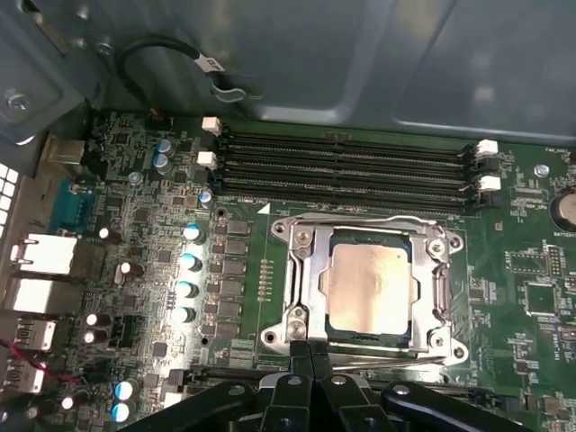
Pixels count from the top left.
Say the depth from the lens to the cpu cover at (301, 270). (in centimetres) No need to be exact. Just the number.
18
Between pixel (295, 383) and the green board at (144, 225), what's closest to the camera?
pixel (295, 383)
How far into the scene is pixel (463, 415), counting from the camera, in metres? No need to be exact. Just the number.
0.09
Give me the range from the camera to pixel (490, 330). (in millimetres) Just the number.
180
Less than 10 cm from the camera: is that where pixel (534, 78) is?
No
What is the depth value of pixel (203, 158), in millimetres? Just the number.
180
